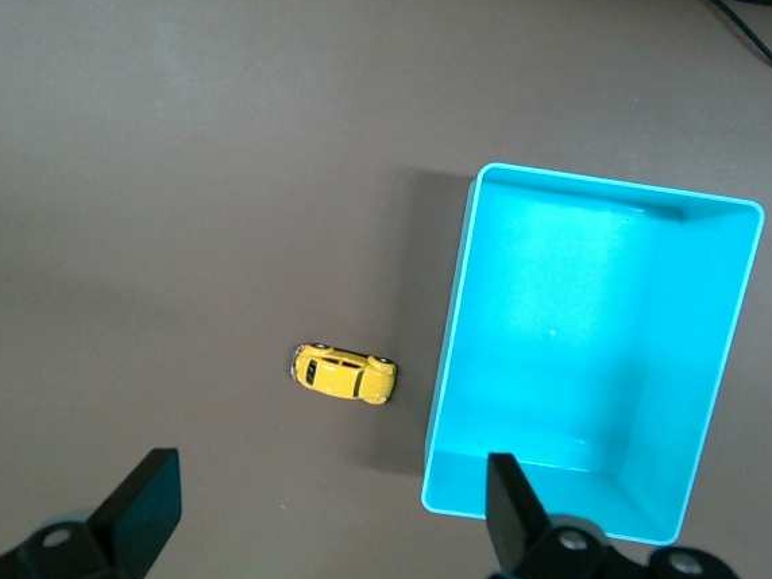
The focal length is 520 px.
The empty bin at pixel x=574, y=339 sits 44.9 cm from the gripper's fingertips.
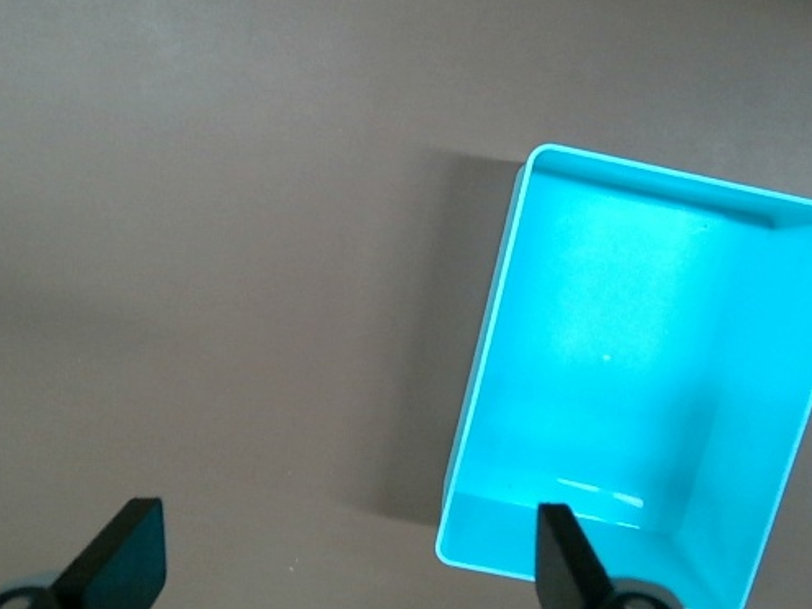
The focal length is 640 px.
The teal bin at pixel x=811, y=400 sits 40.9 cm from the gripper's fingertips.
